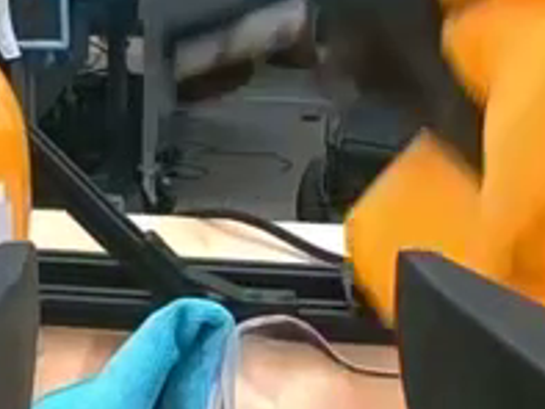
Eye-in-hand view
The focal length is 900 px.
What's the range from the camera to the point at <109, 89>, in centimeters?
281.7 cm

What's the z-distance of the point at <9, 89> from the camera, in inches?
18.9 in

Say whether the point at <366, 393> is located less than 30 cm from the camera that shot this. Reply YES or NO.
NO

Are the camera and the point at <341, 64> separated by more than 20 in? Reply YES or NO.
NO

